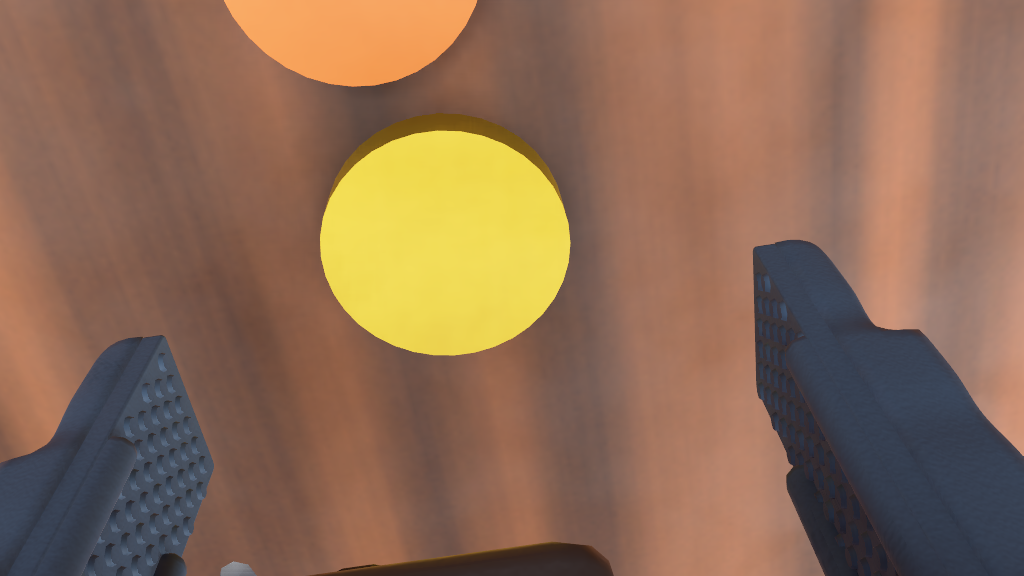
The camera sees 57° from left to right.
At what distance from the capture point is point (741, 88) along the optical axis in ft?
0.593

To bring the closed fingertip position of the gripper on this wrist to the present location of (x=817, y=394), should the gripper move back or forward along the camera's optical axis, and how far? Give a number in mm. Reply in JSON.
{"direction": "back", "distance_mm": 42}

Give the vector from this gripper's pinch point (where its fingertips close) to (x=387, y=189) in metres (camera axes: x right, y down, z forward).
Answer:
(-0.016, -0.030, 0.018)

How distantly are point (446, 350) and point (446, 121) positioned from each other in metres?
0.047

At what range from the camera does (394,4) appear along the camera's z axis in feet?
0.511

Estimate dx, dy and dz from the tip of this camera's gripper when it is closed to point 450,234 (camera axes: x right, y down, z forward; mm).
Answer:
(-5, -22, 23)

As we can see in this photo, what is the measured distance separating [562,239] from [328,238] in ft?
0.147

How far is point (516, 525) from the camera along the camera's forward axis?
0.229 meters

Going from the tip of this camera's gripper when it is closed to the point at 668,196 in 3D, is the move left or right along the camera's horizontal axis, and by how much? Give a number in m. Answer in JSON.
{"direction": "right", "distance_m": 0.039}

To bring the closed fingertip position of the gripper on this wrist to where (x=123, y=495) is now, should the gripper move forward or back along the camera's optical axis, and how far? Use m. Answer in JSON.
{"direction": "back", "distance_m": 0.029}

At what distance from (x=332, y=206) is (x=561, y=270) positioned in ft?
0.150

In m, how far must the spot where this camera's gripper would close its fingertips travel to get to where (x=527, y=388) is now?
0.055

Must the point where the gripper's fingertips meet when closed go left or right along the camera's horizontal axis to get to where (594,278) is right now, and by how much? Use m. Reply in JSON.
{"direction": "right", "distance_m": 0.024}

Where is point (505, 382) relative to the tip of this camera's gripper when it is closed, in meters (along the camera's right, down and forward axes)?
(0.006, 0.009, 0.052)

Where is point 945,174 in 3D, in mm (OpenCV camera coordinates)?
(88, -23, 192)

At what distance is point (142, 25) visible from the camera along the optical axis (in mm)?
168

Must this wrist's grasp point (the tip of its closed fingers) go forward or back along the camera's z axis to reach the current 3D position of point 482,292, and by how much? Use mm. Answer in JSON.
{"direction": "forward", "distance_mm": 29}

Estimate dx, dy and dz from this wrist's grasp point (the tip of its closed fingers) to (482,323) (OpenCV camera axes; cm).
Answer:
(0.1, -0.5, 3.3)

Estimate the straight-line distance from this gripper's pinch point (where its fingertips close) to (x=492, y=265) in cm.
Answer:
3.1

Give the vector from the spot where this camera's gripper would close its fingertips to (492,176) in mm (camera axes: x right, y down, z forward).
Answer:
(3, -33, 18)
